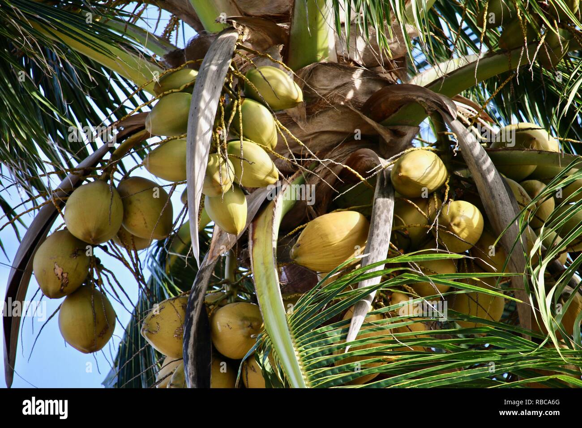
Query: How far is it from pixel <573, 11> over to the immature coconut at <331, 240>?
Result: around 1.14 metres
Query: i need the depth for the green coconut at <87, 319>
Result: around 3.00 metres
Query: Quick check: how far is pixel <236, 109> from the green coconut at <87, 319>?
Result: around 0.84 metres
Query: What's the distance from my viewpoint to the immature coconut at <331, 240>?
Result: around 2.91 metres
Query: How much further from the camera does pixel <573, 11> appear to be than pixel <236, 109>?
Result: around 0.47 metres
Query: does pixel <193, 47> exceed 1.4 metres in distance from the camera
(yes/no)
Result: yes
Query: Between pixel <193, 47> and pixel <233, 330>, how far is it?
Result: around 0.90 metres
